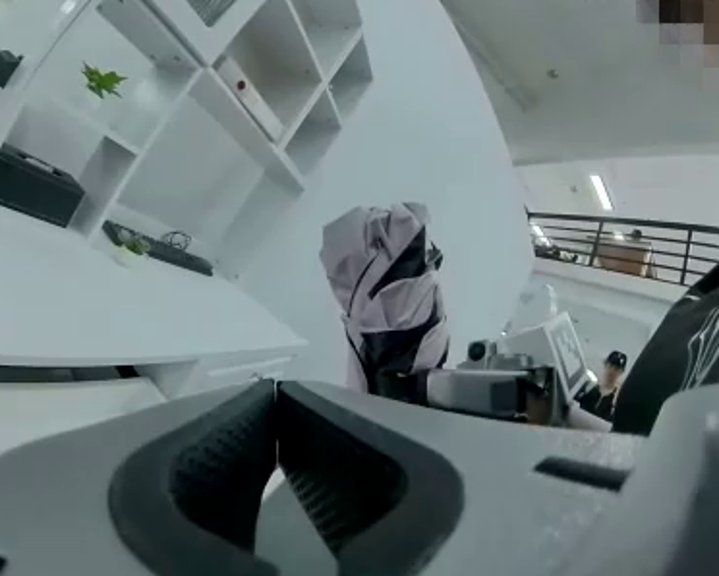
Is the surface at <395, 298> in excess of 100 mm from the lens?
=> Yes
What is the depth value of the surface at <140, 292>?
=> ~480 mm
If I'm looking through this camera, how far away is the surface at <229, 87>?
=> ~558 mm
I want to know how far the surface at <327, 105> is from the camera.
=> ~994 mm
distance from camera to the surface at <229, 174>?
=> ~1060 mm
